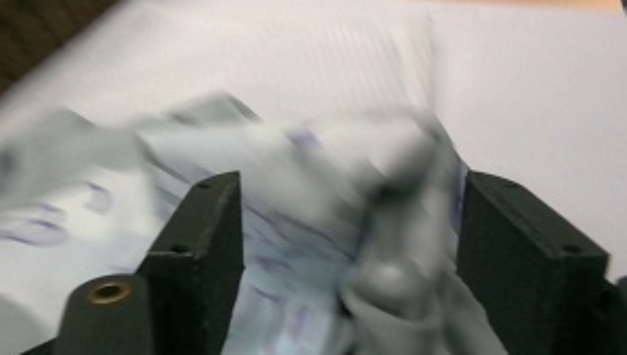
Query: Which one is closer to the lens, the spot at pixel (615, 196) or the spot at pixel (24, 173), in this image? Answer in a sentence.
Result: The closer one is the spot at pixel (615, 196).
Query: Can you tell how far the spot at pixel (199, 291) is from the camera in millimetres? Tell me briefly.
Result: Around 69 mm.
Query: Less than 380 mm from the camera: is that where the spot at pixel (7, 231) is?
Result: yes
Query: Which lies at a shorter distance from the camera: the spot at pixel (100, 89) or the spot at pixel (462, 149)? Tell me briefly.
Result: Looks like the spot at pixel (462, 149).
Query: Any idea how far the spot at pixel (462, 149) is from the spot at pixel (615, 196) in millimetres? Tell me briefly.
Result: Just about 77 mm.
